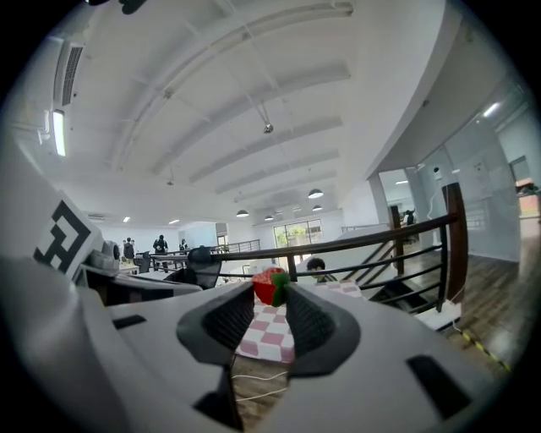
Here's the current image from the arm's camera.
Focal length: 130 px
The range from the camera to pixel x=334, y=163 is 443.9 centimeters.
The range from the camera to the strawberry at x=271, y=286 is 9.9 centimeters.
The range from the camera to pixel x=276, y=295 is 9.8 centimeters.
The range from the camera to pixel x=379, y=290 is 171.0 centimeters.
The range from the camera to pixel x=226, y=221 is 585.8 centimeters.
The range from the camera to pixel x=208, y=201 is 535.5 centimeters.
